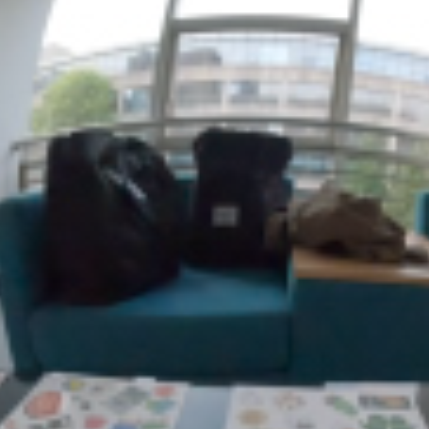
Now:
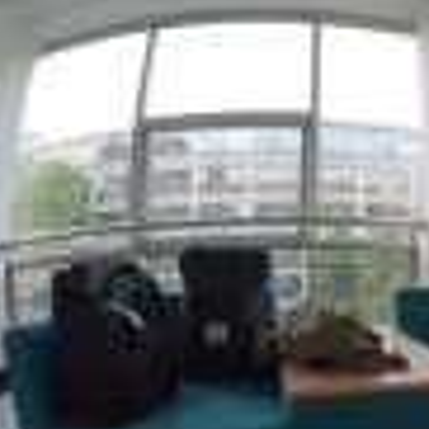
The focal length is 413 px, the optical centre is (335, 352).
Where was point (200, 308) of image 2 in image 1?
[210, 190]
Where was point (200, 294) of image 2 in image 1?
[212, 176]
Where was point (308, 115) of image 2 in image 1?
[347, 25]
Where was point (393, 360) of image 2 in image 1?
[415, 256]
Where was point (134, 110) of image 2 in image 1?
[164, 14]
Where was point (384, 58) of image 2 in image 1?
out of view
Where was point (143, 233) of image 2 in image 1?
[165, 128]
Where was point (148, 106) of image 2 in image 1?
[178, 9]
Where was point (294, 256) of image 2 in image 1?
[321, 165]
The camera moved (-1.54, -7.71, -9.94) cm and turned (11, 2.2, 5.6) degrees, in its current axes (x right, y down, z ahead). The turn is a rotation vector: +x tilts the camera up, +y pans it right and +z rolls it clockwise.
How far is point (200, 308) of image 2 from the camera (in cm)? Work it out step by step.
In image 1: (210, 190)
Lens distortion: too large to triangulate
Depth ≈ 123.8 cm
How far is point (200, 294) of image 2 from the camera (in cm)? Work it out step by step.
In image 1: (212, 176)
Lens distortion: too large to triangulate
Depth ≈ 124.7 cm
